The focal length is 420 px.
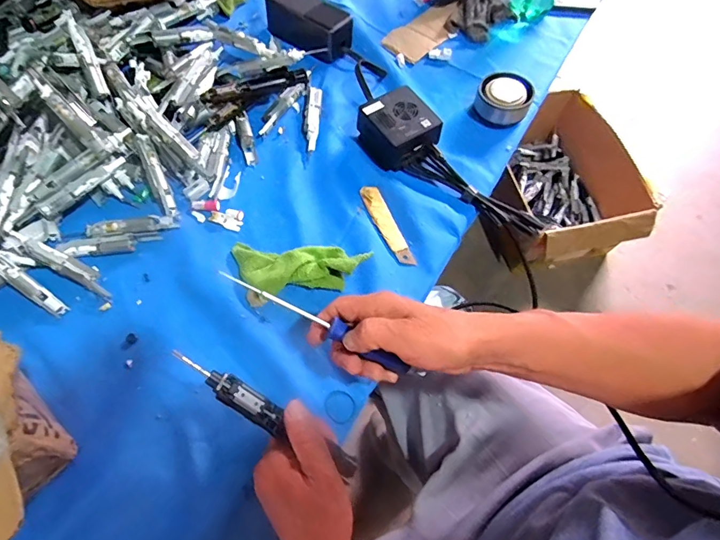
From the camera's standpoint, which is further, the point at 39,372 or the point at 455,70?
the point at 455,70

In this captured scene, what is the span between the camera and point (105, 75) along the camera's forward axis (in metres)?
0.51

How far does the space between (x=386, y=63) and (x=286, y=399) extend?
47.7 centimetres

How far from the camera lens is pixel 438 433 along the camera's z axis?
527 millimetres

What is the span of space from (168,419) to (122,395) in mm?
54

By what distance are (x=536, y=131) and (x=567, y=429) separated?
1031 mm

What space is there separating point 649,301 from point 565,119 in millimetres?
531

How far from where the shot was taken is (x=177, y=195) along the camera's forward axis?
49.3 centimetres

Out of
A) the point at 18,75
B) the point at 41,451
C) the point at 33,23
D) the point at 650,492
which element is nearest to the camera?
the point at 41,451

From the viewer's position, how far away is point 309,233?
1.580 feet

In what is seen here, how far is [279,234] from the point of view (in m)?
0.48

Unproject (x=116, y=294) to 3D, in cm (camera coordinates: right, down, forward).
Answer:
(-26.3, 2.6, 43.4)

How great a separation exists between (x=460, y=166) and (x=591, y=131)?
0.84 m

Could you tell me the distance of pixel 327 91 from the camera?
22.82 inches

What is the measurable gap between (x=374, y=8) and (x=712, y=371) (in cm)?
63.2

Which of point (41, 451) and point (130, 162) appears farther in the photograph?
point (130, 162)

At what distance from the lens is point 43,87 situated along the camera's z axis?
464mm

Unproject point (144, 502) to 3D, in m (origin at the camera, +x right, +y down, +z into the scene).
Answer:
(-0.184, 0.197, 0.344)

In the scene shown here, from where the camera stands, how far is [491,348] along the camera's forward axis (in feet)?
1.07

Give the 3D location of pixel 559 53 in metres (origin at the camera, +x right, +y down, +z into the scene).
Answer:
(0.277, -0.304, 0.621)

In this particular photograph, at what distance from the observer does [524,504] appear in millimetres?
427

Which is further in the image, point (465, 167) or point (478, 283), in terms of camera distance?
point (478, 283)

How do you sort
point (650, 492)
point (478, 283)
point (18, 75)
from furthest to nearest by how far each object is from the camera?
point (478, 283)
point (18, 75)
point (650, 492)
